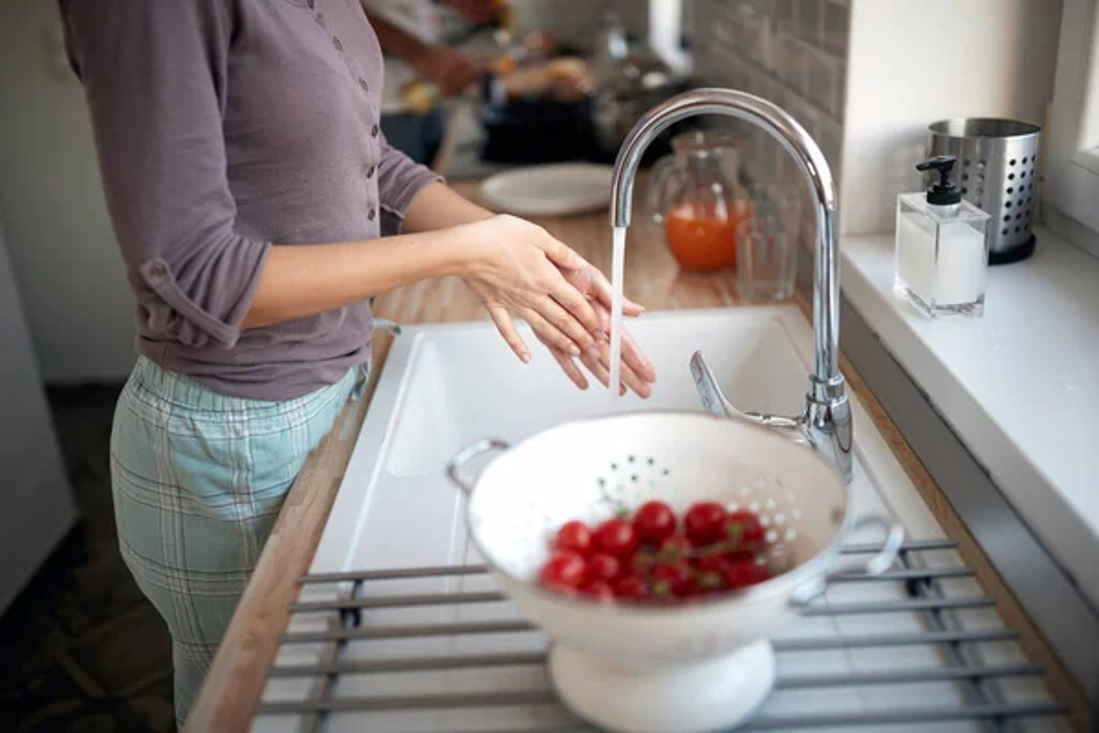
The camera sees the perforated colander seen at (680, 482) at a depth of 56 in.
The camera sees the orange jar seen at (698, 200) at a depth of 84 in.
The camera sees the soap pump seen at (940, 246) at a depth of 65 in.
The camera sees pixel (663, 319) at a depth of 78 in.
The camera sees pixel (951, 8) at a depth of 72 in.
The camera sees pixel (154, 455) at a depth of 66 in.
